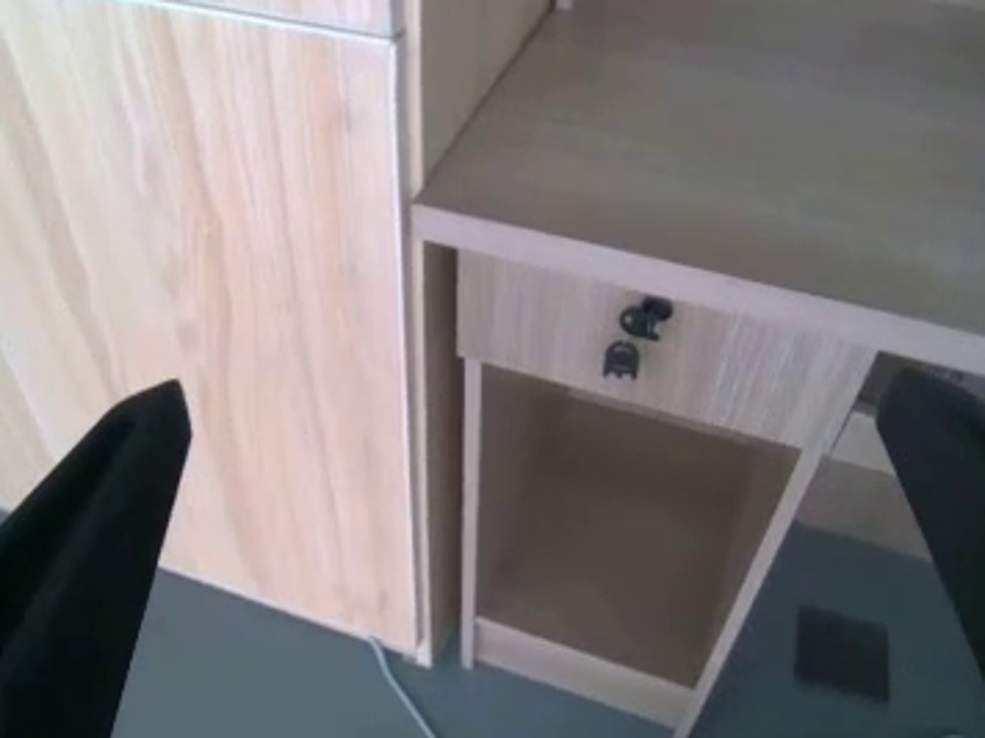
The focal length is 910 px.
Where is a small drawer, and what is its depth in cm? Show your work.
Pixel: (737, 374)
Edge pixels: (459, 309), (853, 400)
Apparent span = sqrt((853 - 459)**2 + (400 - 309)**2) = 404 px
Real span ~ 28.3 cm
Distance = focal length * real span / apparent span = 910 * 28.3 / 404 = 63.7 cm
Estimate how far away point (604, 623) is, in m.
1.035
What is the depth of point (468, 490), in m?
0.852
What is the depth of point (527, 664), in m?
1.077
